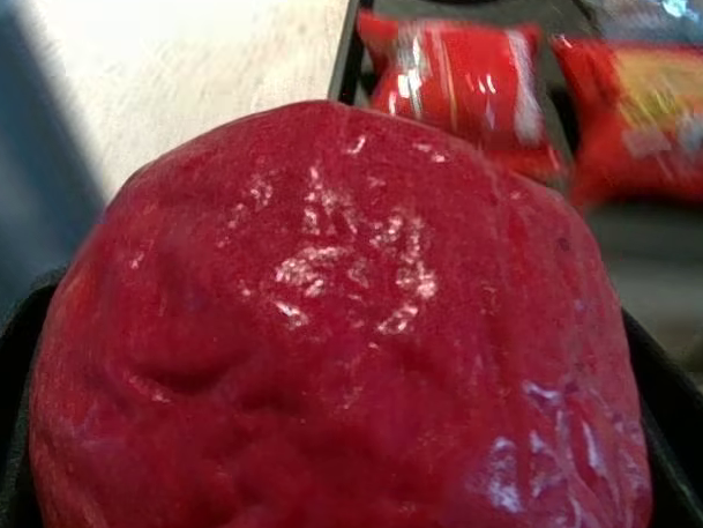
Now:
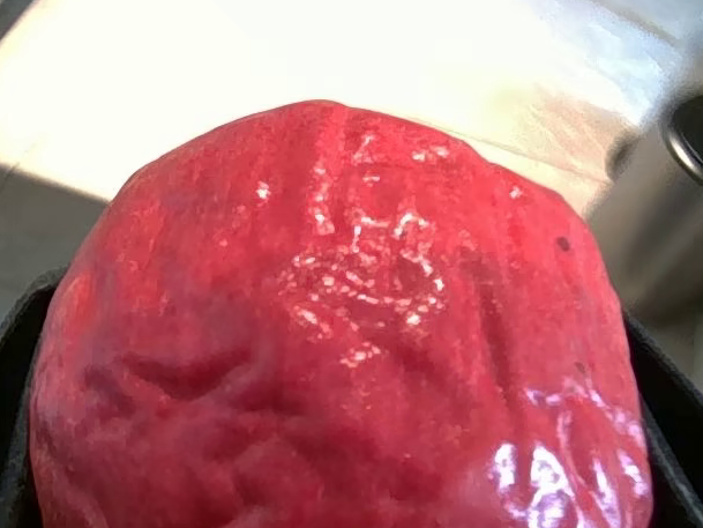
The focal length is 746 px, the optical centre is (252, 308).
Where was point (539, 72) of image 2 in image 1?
hidden
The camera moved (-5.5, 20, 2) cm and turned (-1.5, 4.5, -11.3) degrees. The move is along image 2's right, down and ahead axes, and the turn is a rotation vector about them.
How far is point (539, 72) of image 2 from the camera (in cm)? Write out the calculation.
Same point in image 1: hidden, so can't triangulate
Depth ≈ 148.2 cm
